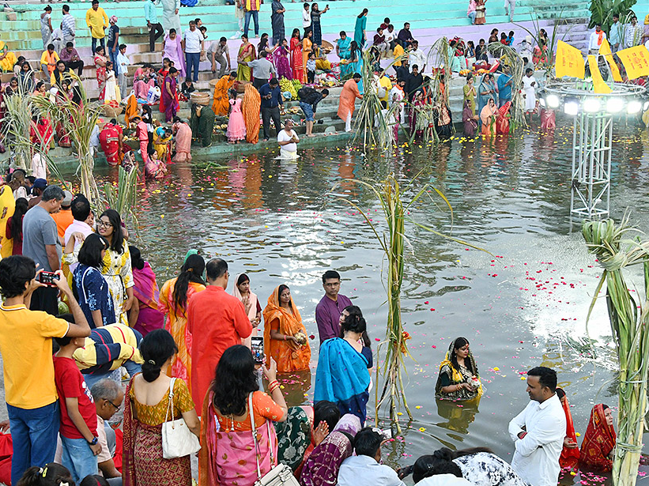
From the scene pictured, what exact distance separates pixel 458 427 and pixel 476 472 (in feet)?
7.49

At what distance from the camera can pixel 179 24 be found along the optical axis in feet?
67.4

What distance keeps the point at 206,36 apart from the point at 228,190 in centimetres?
836

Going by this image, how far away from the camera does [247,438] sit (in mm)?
4265

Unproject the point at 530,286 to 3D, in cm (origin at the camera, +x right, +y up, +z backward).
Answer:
(211, -44, -917)

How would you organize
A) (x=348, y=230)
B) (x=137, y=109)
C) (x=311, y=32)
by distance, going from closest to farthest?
(x=348, y=230), (x=137, y=109), (x=311, y=32)

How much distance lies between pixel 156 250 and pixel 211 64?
31.5 ft

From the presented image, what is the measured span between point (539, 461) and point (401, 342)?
161 centimetres

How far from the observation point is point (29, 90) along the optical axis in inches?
493

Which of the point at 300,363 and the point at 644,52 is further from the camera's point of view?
the point at 644,52

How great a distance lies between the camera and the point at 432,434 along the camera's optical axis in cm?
643

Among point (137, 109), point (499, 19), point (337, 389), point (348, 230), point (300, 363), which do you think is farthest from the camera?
point (499, 19)

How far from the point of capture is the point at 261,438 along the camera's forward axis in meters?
4.30

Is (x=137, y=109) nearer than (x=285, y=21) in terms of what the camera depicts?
Yes

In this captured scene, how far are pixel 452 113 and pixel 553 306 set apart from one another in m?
11.6

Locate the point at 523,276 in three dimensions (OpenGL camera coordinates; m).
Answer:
(2.10, -0.36, -9.48)

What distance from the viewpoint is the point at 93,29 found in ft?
59.9

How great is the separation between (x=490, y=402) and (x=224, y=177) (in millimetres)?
8531

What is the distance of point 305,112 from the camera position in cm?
1776

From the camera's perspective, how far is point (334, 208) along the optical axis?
12.5 metres

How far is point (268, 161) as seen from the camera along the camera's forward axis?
52.1 feet

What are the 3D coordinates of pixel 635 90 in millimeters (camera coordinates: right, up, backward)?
(3419, 1675, -9858)

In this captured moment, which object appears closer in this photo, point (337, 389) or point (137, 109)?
point (337, 389)
